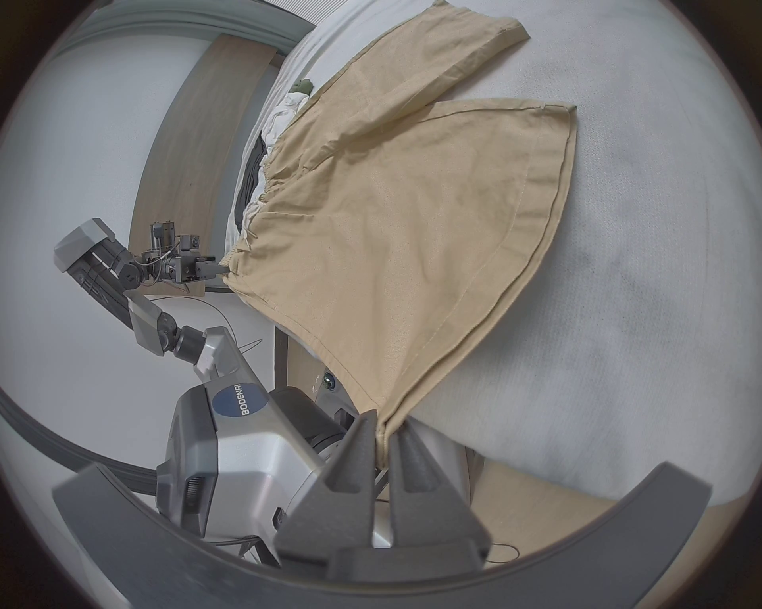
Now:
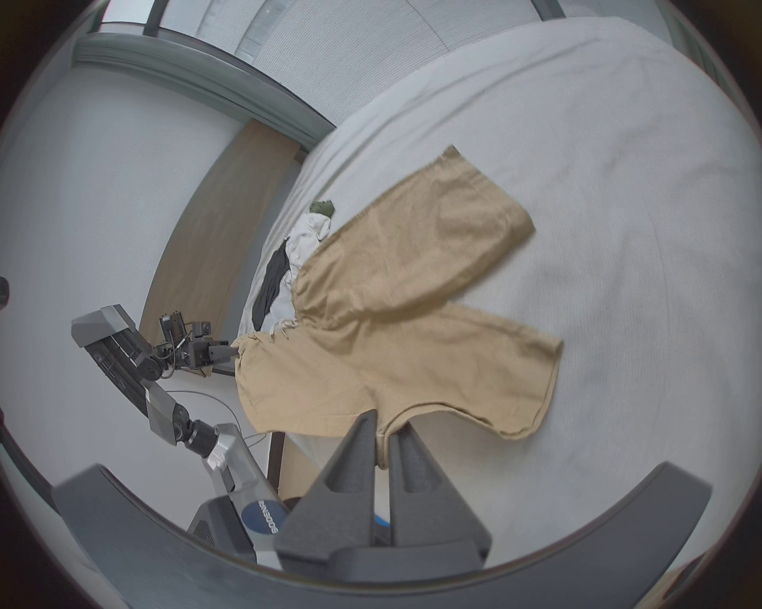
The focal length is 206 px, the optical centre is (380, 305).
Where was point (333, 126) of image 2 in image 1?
[314, 25]
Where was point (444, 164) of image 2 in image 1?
[432, 11]
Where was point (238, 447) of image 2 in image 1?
[225, 344]
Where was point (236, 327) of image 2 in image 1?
[223, 240]
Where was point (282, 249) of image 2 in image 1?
[259, 137]
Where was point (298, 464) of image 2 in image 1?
[302, 376]
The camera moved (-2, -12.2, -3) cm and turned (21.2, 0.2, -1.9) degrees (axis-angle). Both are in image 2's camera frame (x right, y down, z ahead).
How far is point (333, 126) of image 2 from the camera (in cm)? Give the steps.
Match in image 1: (314, 25)
Lens distortion: too large to triangulate
Estimated depth ≈ 101.3 cm
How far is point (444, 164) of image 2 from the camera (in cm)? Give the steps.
Match in image 1: (432, 11)
Lens distortion: too large to triangulate
Estimated depth ≈ 30.1 cm
